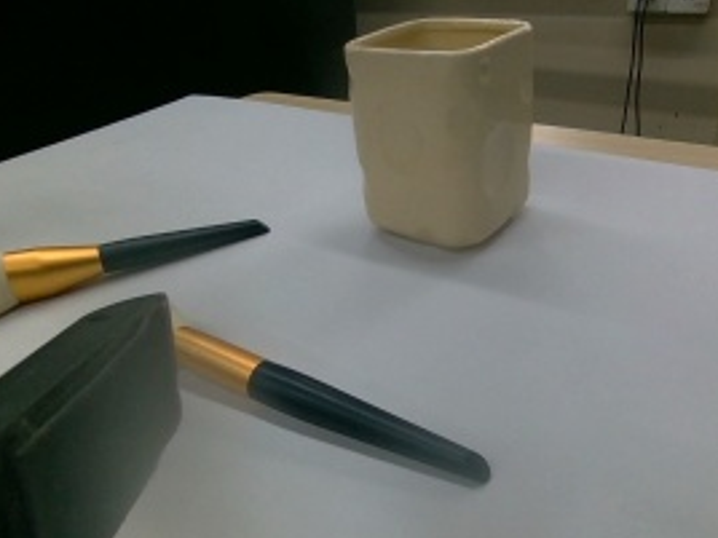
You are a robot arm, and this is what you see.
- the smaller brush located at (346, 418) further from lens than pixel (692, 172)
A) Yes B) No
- B
